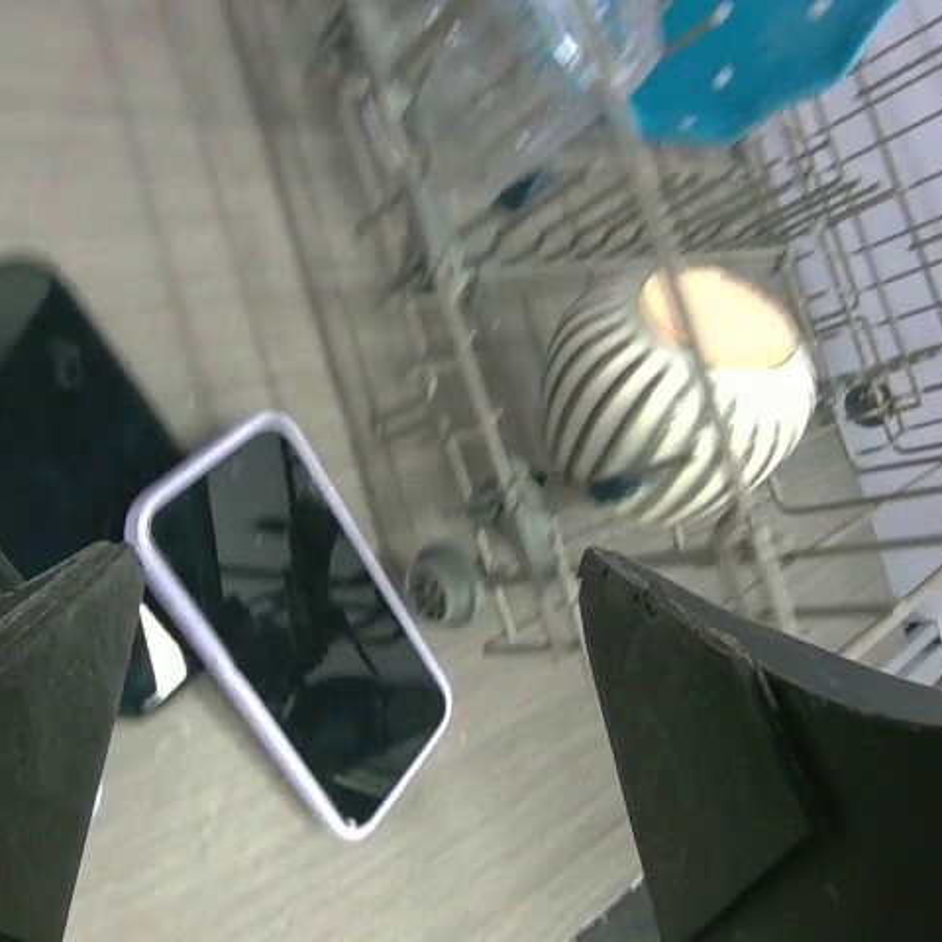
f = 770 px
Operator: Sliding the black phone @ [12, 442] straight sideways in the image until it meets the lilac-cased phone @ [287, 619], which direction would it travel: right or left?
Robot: right
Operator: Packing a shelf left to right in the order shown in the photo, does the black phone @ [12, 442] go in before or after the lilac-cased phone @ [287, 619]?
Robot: before
